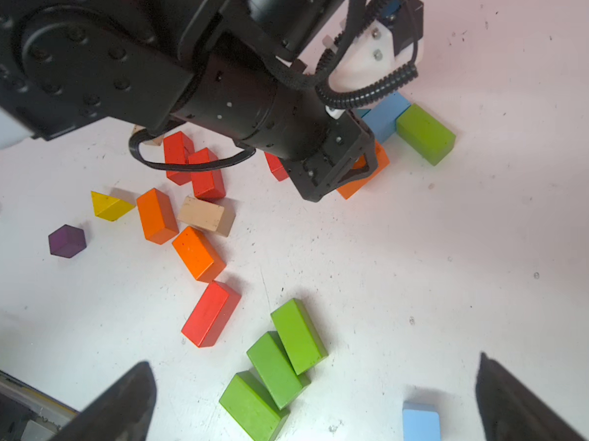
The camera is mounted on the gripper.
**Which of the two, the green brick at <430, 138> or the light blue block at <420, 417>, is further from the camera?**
the green brick

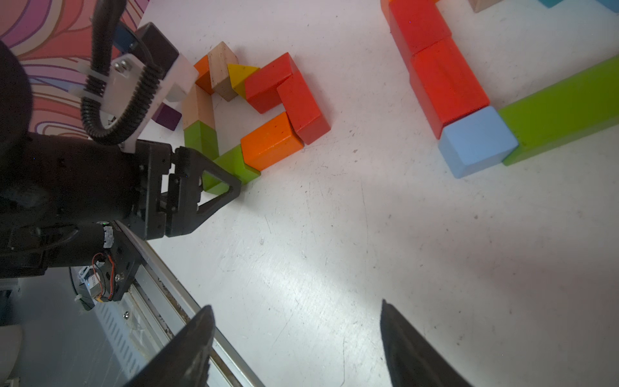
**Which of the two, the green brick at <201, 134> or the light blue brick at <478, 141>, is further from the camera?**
the green brick

